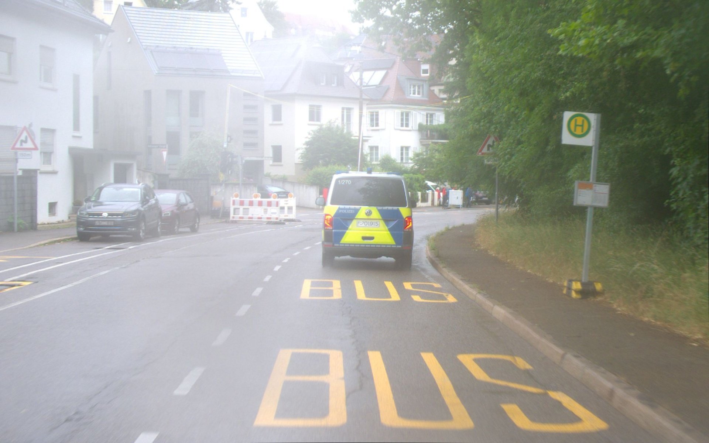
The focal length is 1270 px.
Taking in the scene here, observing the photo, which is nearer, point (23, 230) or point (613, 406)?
point (613, 406)

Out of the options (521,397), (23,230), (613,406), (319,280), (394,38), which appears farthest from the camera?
(394,38)

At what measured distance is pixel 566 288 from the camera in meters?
19.1

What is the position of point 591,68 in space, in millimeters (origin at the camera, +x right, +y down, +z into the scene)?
(3714, -2300, 19677)

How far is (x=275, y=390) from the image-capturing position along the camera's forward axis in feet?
32.7

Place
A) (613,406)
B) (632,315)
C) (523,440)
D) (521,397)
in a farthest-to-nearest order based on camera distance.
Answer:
(632,315), (521,397), (613,406), (523,440)

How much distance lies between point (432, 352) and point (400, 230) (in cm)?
1214

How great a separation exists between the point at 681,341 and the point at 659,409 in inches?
167

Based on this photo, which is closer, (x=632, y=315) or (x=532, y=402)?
(x=532, y=402)

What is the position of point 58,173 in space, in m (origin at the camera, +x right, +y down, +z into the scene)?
(-10.51, -1.55, 45.30)

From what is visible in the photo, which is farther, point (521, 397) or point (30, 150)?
point (30, 150)

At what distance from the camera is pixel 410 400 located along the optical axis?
9610 mm

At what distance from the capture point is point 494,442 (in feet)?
26.2

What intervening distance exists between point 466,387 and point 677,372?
1.68 meters

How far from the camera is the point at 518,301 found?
17.0 meters

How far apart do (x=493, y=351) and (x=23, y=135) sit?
32167 millimetres

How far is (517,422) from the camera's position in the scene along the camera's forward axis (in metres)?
8.91

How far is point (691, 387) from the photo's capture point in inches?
368

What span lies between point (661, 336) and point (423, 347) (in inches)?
95.8

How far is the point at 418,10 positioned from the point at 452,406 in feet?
102

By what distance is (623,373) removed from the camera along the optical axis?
1000 centimetres

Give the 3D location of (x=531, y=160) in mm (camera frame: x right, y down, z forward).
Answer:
(3687, -1147, 25947)

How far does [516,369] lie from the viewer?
11.3m
